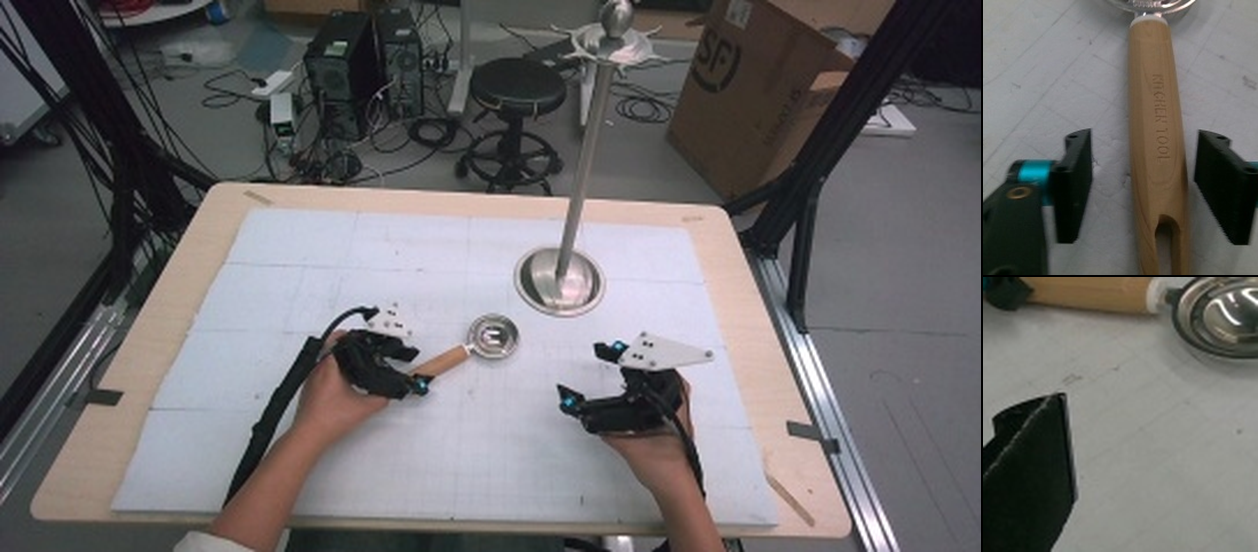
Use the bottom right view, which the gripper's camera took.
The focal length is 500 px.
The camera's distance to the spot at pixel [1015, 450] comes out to 81 millimetres.
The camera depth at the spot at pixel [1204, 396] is 214 millimetres.
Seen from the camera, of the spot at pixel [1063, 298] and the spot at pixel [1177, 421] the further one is the spot at pixel [1063, 298].
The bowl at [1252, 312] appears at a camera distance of 234 millimetres.
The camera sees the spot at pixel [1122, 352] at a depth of 243 millimetres.
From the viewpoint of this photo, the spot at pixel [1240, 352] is 217 millimetres away.
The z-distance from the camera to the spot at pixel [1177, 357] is 233 millimetres.
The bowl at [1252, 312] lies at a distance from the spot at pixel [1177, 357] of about 44 millimetres.
